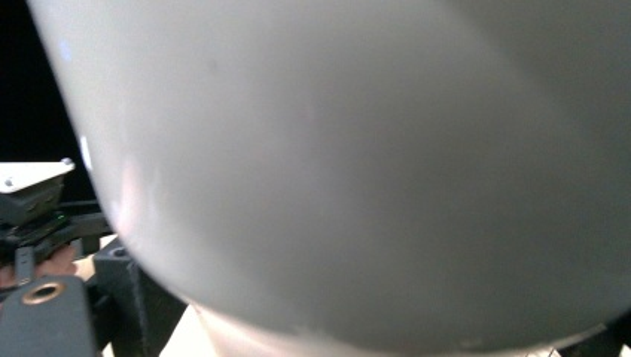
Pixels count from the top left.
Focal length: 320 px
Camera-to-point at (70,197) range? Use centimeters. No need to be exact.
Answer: 34 centimeters
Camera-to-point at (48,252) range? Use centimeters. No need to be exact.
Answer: 29 centimeters
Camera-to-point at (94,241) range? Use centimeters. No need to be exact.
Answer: 34 centimeters
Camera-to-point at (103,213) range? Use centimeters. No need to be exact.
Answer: 34 centimeters
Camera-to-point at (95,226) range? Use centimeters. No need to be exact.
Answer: 33 centimeters
